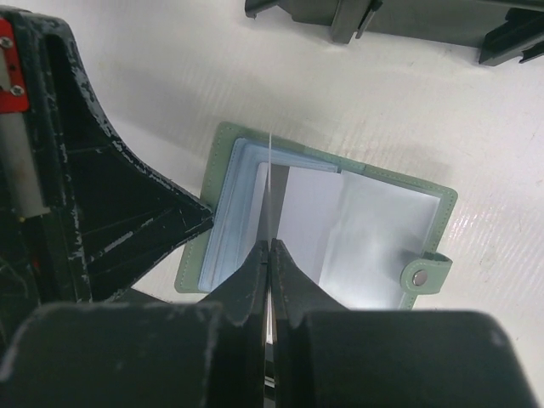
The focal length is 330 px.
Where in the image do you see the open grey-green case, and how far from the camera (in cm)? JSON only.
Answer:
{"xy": [365, 229], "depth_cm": 21.6}

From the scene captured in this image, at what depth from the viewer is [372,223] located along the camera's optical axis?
21.5cm

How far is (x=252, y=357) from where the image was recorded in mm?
50

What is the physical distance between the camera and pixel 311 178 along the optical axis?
19.3cm

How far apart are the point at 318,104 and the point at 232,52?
0.063 meters

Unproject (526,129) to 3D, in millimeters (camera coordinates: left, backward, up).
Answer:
(-160, -206, 50)

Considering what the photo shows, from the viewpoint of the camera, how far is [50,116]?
0.084 meters

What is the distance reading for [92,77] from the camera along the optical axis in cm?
21.6

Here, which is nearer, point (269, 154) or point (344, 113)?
point (269, 154)

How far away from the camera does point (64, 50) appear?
8.7cm

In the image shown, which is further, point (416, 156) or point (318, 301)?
point (416, 156)

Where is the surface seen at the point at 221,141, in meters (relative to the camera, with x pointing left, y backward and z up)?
(0.029, -0.186, 0.037)

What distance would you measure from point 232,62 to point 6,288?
17.2 centimetres

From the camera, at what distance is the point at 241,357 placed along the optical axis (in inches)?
1.93

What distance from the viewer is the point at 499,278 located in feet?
0.729

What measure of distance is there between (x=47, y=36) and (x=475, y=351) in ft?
0.353

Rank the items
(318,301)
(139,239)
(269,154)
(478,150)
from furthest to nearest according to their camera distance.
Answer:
(478,150) > (269,154) > (139,239) > (318,301)

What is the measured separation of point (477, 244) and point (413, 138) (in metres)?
0.083
